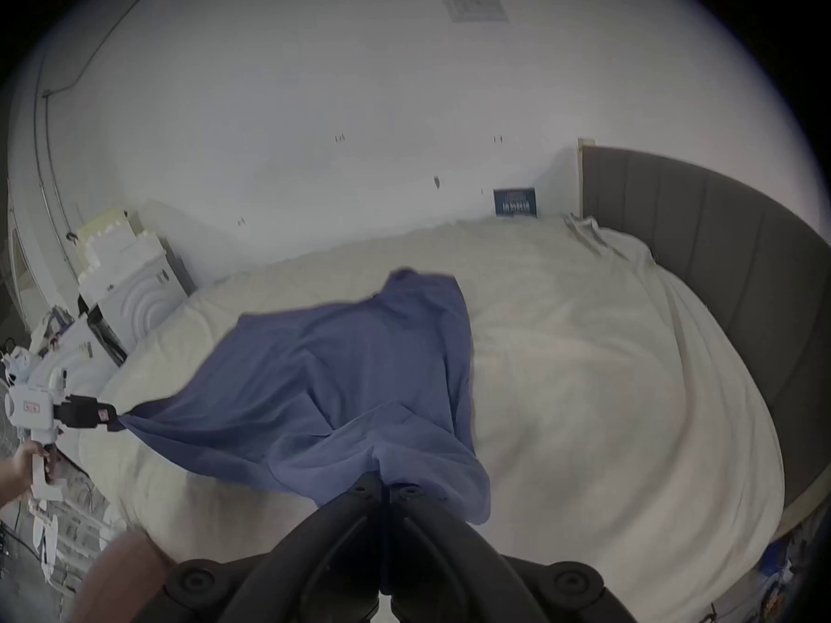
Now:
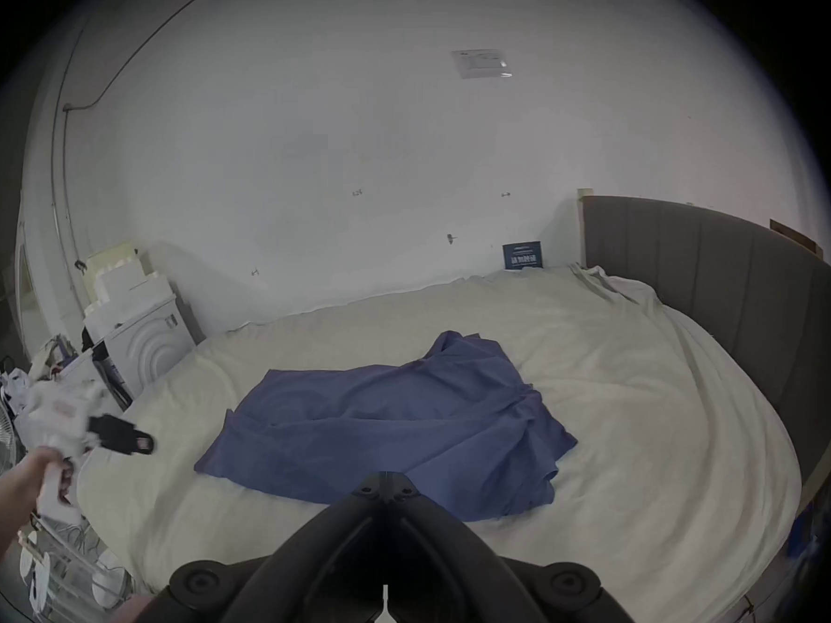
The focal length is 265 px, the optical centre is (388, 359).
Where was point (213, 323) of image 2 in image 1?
[203, 274]
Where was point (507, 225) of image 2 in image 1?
[499, 171]
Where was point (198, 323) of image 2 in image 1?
[190, 275]
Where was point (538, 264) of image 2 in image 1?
[531, 212]
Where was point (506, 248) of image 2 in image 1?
[497, 194]
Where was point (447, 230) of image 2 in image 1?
[434, 174]
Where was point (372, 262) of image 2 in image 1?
[356, 206]
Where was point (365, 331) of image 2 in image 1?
[338, 275]
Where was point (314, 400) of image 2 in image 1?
[276, 342]
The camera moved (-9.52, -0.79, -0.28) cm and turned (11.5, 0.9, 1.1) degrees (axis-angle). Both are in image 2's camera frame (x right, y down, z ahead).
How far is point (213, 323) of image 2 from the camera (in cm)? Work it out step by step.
Match in image 1: (203, 274)
Lens distortion: too large to triangulate
Depth by eye ≈ 143.4 cm
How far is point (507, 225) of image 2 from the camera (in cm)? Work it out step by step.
Match in image 1: (499, 171)
Lens distortion: too large to triangulate
Depth by eye ≈ 96.0 cm
